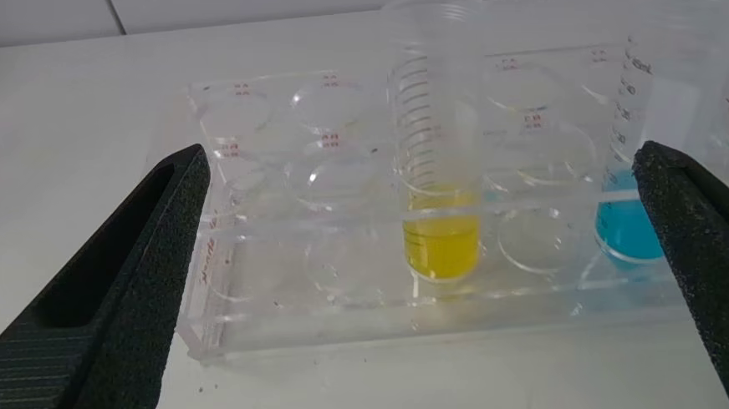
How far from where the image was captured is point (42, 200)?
0.966 ft

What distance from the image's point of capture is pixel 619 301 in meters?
0.226

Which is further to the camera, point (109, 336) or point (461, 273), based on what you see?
point (461, 273)

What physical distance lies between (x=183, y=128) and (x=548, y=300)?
0.736 ft

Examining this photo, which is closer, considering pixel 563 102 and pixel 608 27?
pixel 563 102

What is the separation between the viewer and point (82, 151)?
31.7cm

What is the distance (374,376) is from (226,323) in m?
0.067

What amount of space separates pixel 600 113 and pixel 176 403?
0.857 feet

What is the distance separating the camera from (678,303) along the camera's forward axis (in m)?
0.223

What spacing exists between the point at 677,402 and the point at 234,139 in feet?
0.815

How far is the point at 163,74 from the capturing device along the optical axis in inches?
14.22

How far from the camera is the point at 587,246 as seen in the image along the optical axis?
24.0 cm

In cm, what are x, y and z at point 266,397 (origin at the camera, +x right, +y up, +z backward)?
(-3.8, -7.5, -21.4)

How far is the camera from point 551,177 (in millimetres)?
273

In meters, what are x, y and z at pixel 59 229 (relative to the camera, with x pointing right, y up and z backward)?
(-0.155, -0.013, -0.280)

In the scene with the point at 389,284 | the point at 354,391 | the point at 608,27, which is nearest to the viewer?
the point at 354,391

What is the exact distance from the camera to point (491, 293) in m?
0.232
